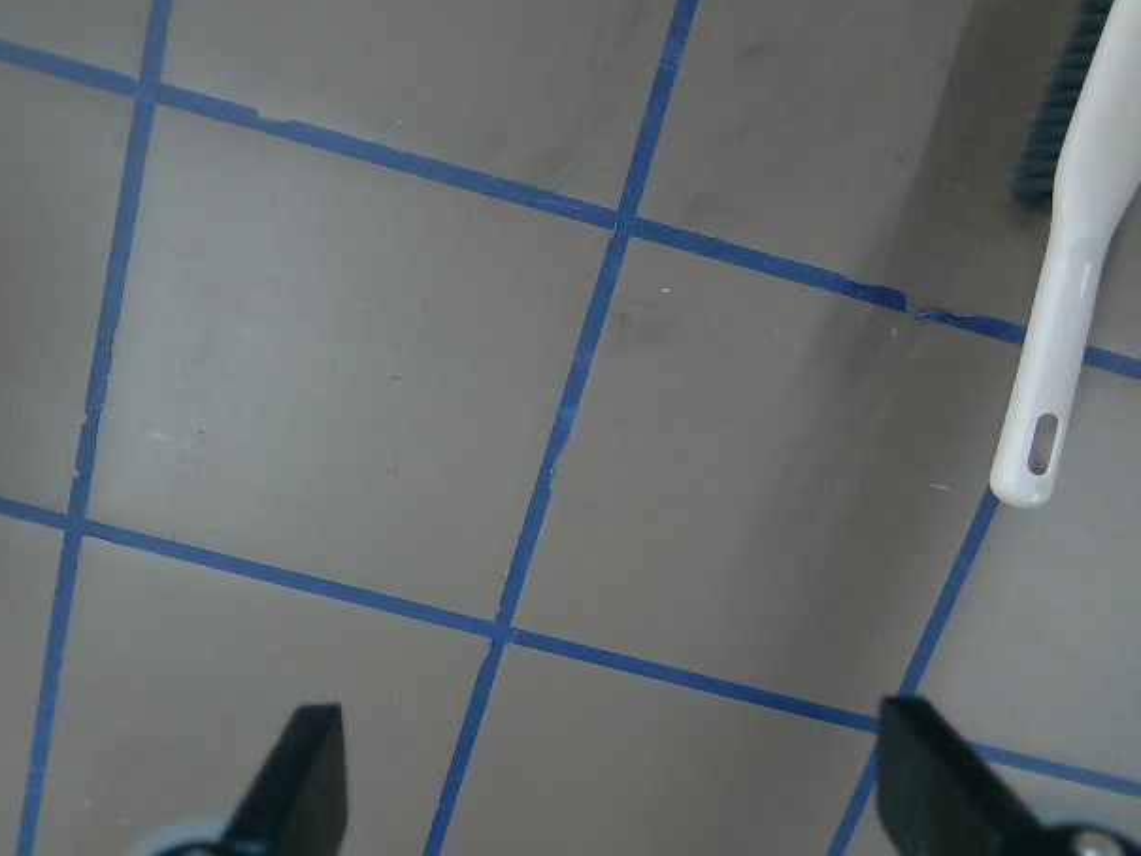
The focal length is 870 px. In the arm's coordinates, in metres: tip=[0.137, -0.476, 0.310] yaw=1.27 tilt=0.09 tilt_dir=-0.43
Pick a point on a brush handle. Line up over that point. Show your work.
Brush handle: at (1096, 178)
Where the gripper would land: (572, 403)
Gap right in the image ~ 0.233 m
Gap up in the image ~ 0.110 m
Image right, in the arm's axes = (cos(yaw), sin(yaw)) = (cos(1.27), sin(1.27)) = (0.296, 0.955)
Image up, in the arm's axes = (-sin(yaw), cos(yaw)) = (-0.955, 0.296)
Move = gap right * image right + gap up * image up = 0.233 * (0.296, 0.955) + 0.110 * (-0.955, 0.296) = (-0.036, 0.255) m
New position = tip + move = (0.137, -0.476) + (-0.036, 0.255) = (0.101, -0.221) m
Distance to move = sqrt((-0.036)**2 + 0.255**2) = 0.258 m
Lined up already (within 0.02 m)? 0.258 >= 0.02, so no
